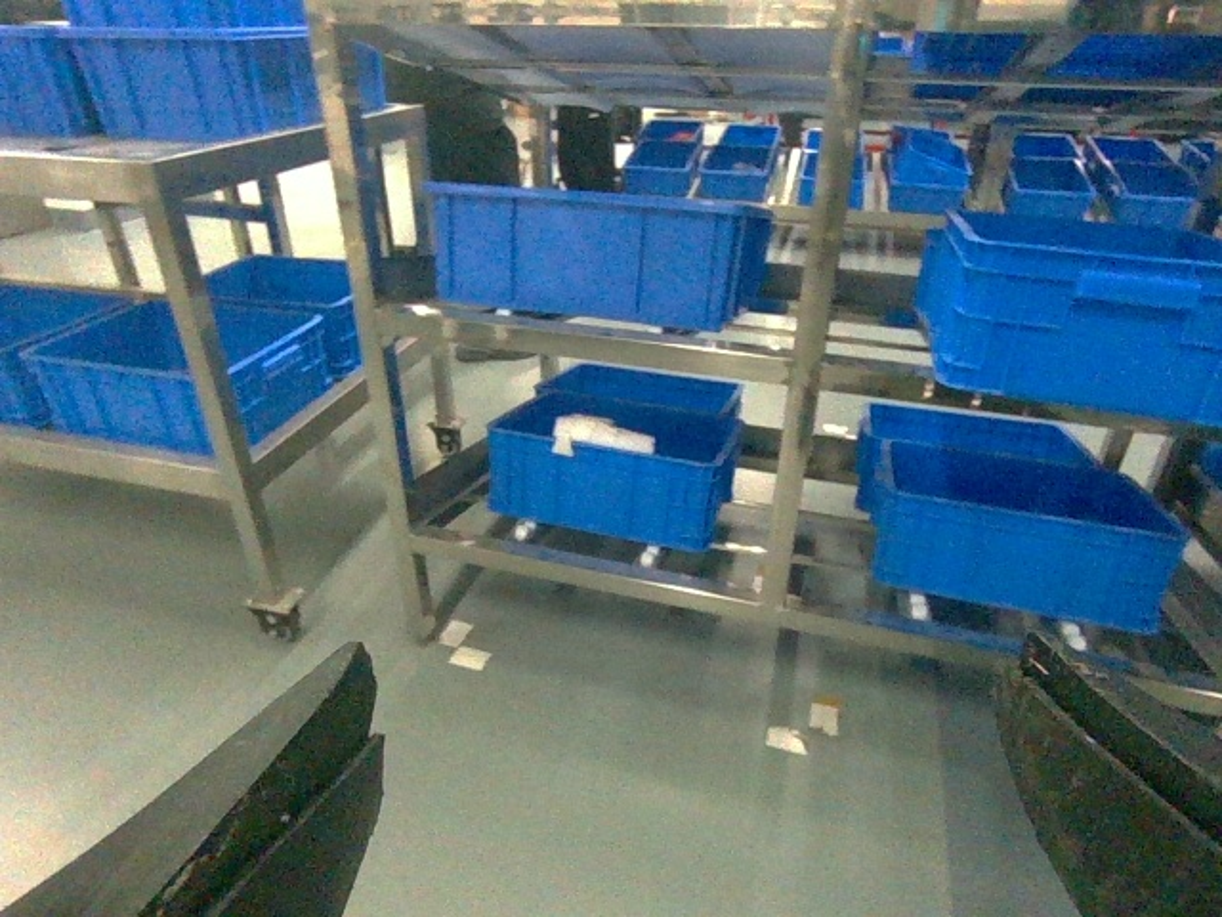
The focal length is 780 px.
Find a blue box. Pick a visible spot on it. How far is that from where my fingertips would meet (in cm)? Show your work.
Where the fingertips would meet: at (693, 651), depth ≈ 10.0 cm
Blue box: at (669, 262), depth ≈ 105.6 cm
Forward = object depth - fingertip depth = 105.6 - 10.0 = 95.6 cm
Right of the fingertips ≈ 5.0 cm
Down from the fingertips ≈ -31.5 cm
Straight-line distance = √(forward² + right² + down²) = √(95.6² + 5.0² + (-31.5)²) = 100.8 cm
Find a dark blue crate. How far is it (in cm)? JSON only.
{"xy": [1062, 543], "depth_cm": 115.3}
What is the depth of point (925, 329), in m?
1.083
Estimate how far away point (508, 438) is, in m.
1.347
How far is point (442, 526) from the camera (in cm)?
145.4
